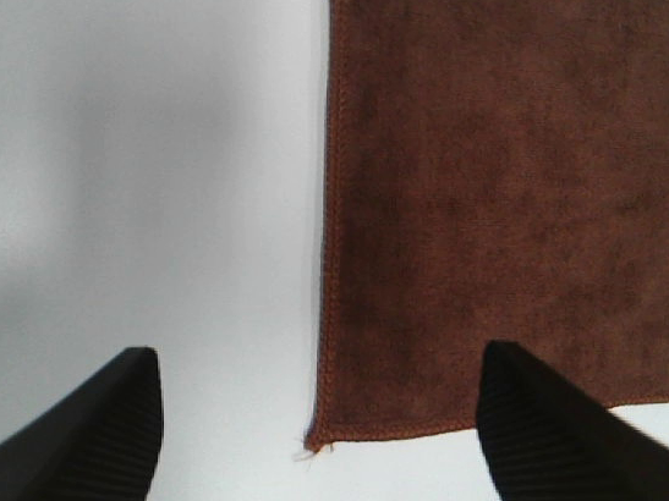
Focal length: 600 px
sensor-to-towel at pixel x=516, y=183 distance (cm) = 21.7
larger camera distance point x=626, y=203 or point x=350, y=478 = point x=626, y=203
